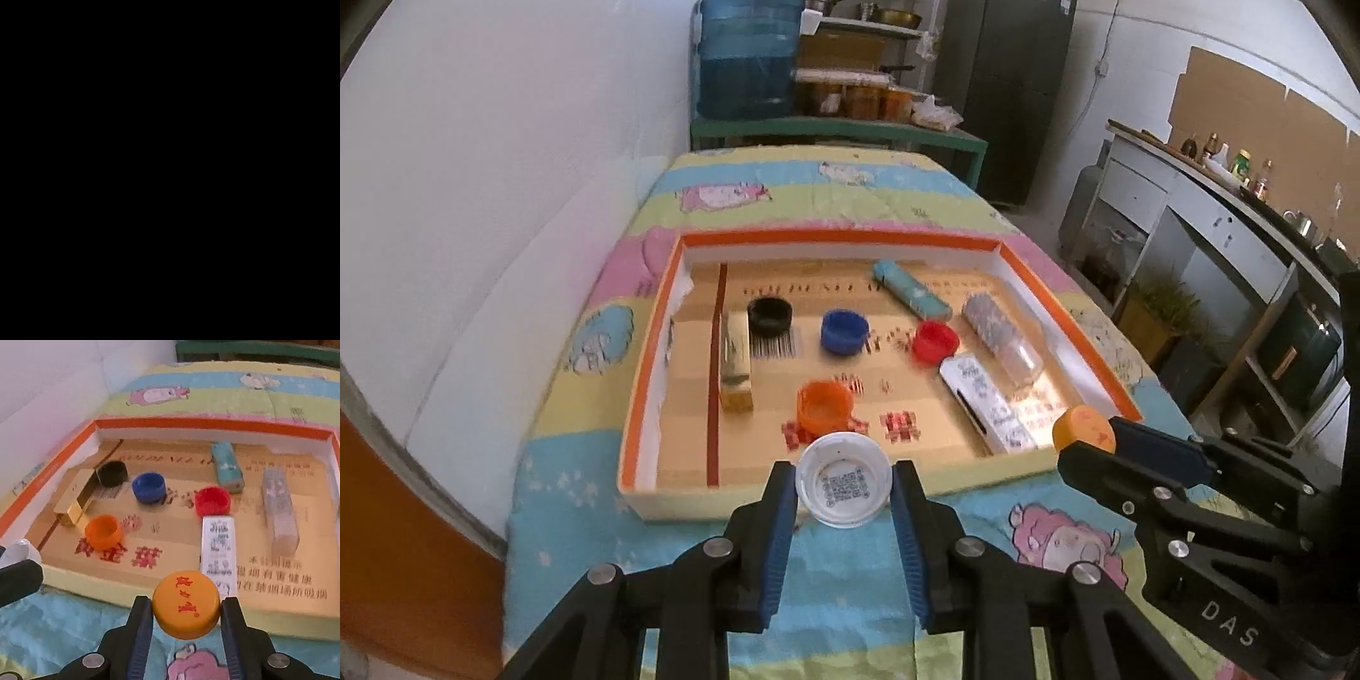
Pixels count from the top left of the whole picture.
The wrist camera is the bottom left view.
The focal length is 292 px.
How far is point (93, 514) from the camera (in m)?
0.26
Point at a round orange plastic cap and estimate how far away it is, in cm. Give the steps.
Position in the image: (186, 604)
Edge pixels: (186, 570), (186, 640)
Apparent size = 640 - 570 = 70 px
True size ≈ 3.0 cm
Depth = focal length * true size / apparent size = 292 * 3.0 / 70 = 12.5 cm
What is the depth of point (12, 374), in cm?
29.2
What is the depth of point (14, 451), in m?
0.33
